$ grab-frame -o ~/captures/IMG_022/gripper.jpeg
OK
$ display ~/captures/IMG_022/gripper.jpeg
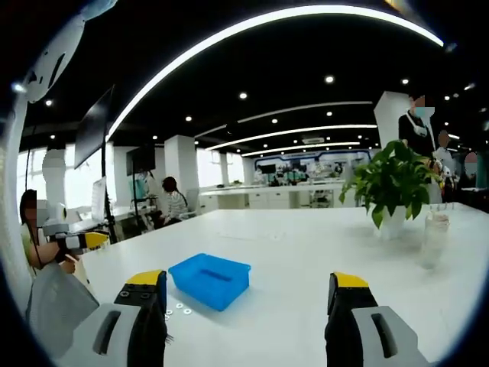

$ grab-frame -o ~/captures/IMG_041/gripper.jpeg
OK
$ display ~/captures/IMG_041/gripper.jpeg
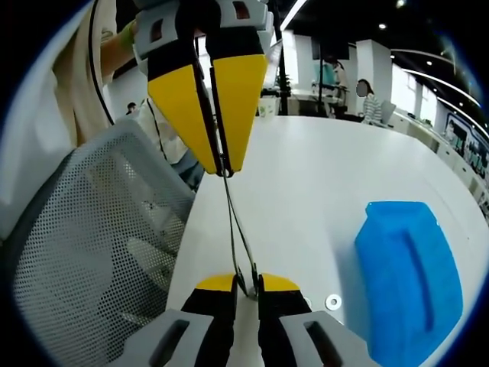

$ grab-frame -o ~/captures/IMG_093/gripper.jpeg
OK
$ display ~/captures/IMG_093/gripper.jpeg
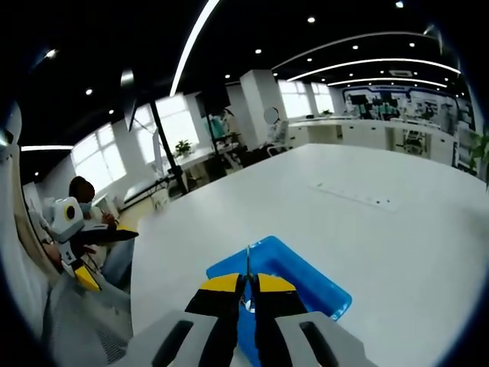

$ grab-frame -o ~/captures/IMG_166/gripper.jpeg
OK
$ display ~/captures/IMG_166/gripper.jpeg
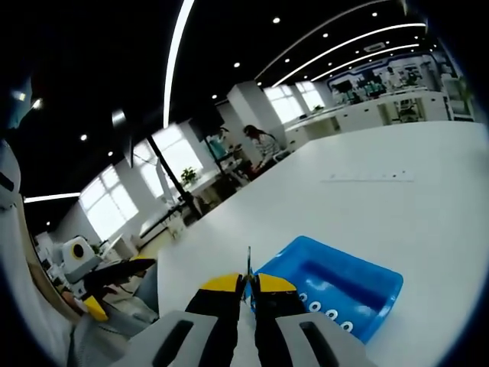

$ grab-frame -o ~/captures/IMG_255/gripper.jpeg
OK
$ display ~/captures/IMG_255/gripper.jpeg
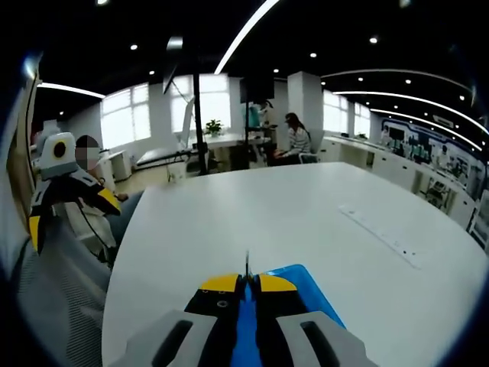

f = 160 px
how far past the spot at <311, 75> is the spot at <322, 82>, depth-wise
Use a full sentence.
The depth of the spot at <322, 82> exceeds that of the spot at <311, 75> by 0.63 meters.
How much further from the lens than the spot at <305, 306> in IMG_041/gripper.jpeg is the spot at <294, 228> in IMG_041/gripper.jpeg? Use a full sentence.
With the spot at <305, 306> in IMG_041/gripper.jpeg set to zero depth, the spot at <294, 228> in IMG_041/gripper.jpeg sits at 0.12 meters.
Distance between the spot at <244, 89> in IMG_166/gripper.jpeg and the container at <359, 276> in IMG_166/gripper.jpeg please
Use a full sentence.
The 3D distance between the spot at <244, 89> in IMG_166/gripper.jpeg and the container at <359, 276> in IMG_166/gripper.jpeg comes to 4.29 meters.
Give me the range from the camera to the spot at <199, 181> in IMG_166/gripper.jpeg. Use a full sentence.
From the lens, the spot at <199, 181> in IMG_166/gripper.jpeg is about 2.68 meters away.
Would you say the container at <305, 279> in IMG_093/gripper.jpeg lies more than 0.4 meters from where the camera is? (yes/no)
No
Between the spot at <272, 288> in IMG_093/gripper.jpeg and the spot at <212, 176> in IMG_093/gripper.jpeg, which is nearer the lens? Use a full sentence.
Of the spot at <212, 176> in IMG_093/gripper.jpeg and the spot at <272, 288> in IMG_093/gripper.jpeg, the shallower in depth is the spot at <272, 288> in IMG_093/gripper.jpeg.
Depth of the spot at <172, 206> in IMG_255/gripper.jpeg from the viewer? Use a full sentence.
In camera coordinates, the spot at <172, 206> in IMG_255/gripper.jpeg has a depth of 0.44 meters.
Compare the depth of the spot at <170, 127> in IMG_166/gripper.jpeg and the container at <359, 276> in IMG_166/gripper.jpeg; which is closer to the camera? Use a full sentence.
Weighing the spot at <170, 127> in IMG_166/gripper.jpeg against the container at <359, 276> in IMG_166/gripper.jpeg for camera distance, the nearer is the container at <359, 276> in IMG_166/gripper.jpeg.
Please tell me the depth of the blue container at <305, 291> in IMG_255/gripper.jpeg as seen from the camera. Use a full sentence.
By my estimate, the blue container at <305, 291> in IMG_255/gripper.jpeg is 0.17 meters from the camera.
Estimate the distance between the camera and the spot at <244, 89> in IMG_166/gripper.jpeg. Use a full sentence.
In camera coordinates, the spot at <244, 89> in IMG_166/gripper.jpeg has a depth of 3.42 meters.
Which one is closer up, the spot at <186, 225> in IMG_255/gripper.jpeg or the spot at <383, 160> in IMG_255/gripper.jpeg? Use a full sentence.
Of the spot at <186, 225> in IMG_255/gripper.jpeg and the spot at <383, 160> in IMG_255/gripper.jpeg, the lower depth value goes to the spot at <186, 225> in IMG_255/gripper.jpeg.
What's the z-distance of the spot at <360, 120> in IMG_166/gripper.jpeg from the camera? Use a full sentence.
Measured from the camera, the spot at <360, 120> in IMG_166/gripper.jpeg is 1.75 meters away.
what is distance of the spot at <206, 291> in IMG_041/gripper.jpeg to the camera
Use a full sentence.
The distance from the camera to the spot at <206, 291> in IMG_041/gripper.jpeg is 0.08 meters.
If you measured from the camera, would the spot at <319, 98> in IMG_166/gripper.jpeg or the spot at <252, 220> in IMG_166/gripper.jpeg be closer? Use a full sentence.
Out of the spot at <319, 98> in IMG_166/gripper.jpeg and the spot at <252, 220> in IMG_166/gripper.jpeg, closest to the camera is the spot at <252, 220> in IMG_166/gripper.jpeg.
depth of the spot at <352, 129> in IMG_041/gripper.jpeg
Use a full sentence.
The spot at <352, 129> in IMG_041/gripper.jpeg is at a depth of 0.48 meters.
